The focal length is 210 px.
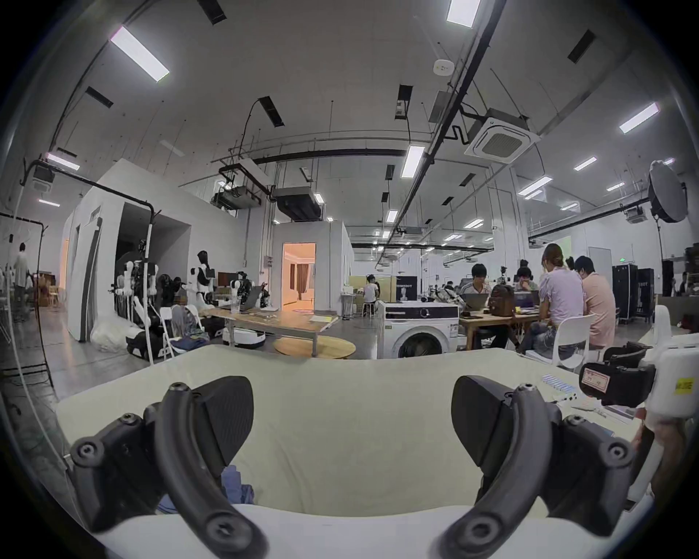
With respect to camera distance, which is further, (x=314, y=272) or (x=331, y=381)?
(x=314, y=272)

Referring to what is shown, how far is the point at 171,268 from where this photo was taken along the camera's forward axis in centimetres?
372.7

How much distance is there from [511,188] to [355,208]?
625.5 centimetres

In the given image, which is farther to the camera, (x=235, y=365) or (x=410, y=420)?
(x=235, y=365)

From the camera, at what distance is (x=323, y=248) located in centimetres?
640.6

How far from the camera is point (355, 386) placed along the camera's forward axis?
77.1cm

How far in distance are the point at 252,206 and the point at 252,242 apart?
3.609 feet

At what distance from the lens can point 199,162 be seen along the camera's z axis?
5.032 m

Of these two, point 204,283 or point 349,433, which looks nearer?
point 349,433

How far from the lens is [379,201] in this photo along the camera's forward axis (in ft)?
28.496

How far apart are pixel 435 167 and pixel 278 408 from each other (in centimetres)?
782.0

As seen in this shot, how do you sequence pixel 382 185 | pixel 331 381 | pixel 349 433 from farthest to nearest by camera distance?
pixel 382 185, pixel 331 381, pixel 349 433

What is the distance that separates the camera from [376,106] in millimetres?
3777

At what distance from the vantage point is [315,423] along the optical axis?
50.0 centimetres

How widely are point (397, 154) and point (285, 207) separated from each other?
333.8 centimetres

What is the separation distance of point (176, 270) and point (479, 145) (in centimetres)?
656.8

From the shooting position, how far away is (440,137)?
2.893 metres

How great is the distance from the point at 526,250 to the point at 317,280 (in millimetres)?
6894

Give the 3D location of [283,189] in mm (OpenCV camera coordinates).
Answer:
(-1752, -2410, 4970)

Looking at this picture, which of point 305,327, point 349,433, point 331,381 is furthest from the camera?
point 305,327

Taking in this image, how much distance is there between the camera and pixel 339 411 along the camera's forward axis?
57.9 cm

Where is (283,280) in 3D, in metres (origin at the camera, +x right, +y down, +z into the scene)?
(-2.111, -0.006, 6.389)

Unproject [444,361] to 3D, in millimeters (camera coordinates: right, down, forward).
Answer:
(520, 448, 1012)
